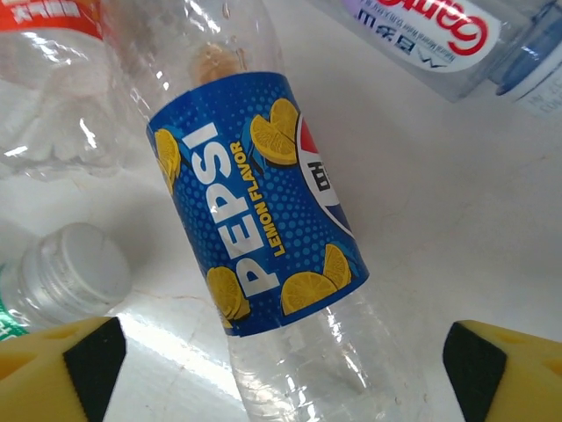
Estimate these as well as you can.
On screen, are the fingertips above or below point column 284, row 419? Above.
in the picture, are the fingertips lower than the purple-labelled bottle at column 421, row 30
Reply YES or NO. YES.
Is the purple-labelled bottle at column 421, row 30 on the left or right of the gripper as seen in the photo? Right.
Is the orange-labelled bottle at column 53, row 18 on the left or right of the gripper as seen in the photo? Left.
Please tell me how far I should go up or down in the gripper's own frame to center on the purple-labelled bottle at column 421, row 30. Up by 7 cm.
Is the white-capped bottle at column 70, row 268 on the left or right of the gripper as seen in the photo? Left.
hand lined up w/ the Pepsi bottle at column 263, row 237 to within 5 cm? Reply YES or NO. YES.
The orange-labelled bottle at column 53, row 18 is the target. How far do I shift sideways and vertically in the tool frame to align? Left by 8 cm, up by 8 cm.
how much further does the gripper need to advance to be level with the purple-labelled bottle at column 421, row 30 ~6 cm.
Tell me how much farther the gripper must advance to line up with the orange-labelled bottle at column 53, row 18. ~7 cm.
